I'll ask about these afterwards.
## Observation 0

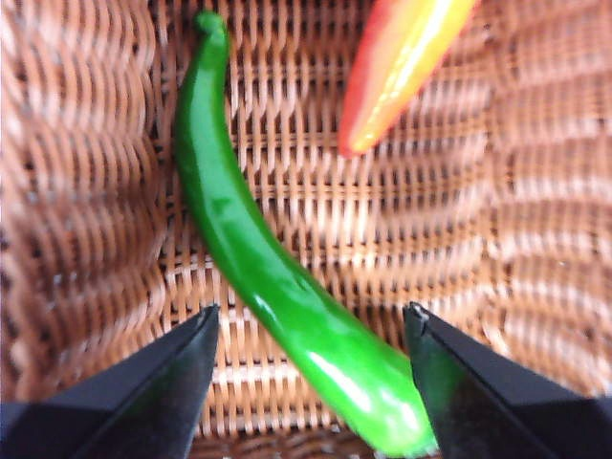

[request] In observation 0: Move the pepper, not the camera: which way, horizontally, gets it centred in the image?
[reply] left
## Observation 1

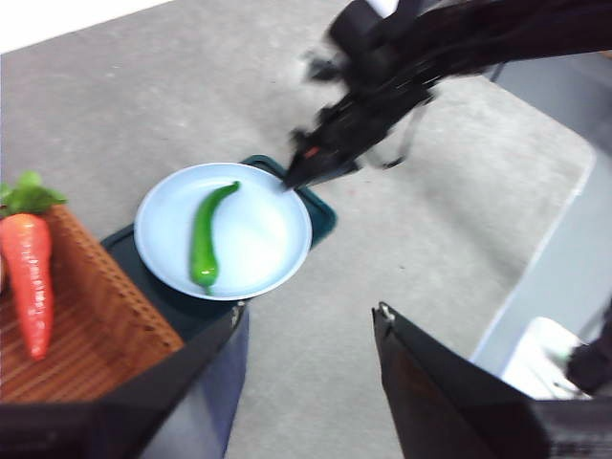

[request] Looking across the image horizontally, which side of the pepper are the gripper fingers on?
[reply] right
